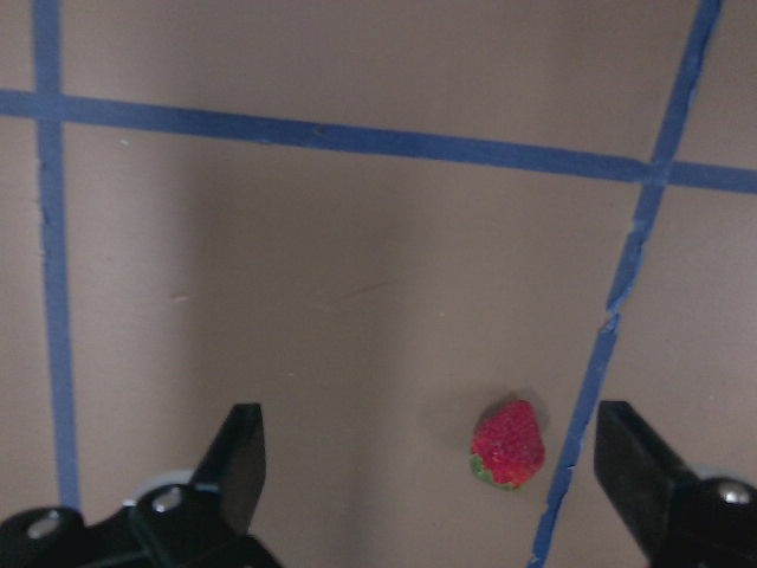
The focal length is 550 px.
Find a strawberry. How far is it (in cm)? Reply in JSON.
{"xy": [509, 444], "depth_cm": 23.9}
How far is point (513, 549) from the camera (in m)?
0.293
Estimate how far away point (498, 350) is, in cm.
24.9
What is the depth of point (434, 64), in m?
0.204
